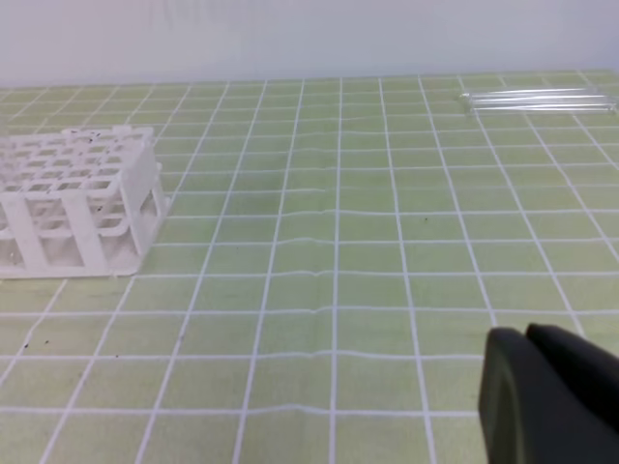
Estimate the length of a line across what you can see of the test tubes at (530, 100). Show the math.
Physical size ≈ 15.0 cm
Endpoints: (466, 100), (611, 100)
Apparent size = 611 - 466 = 145 px
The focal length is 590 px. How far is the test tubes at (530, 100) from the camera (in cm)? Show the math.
Distance = focal length · physical size / apparent size = 590 · 15.0 / 145 = 61.0 cm
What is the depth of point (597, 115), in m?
0.59
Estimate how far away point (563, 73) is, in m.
0.70
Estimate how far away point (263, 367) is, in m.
0.33
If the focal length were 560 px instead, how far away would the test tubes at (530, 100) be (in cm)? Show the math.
Distance = focal length · physical size / apparent size = 560 · 15.0 / 145 = 57.9 cm
